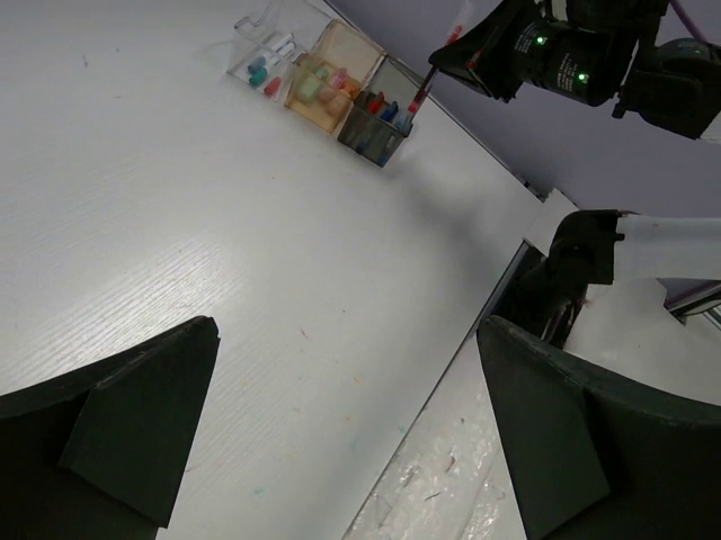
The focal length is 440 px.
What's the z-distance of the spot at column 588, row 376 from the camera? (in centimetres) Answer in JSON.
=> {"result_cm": 9.0}
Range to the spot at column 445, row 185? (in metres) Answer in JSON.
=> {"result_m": 0.645}
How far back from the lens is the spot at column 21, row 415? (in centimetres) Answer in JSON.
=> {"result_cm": 6.8}
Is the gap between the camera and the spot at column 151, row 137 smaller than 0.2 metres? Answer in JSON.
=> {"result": false}
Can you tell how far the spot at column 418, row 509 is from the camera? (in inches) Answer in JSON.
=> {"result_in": 15.2}
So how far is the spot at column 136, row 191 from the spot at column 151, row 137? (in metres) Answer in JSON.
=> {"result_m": 0.073}
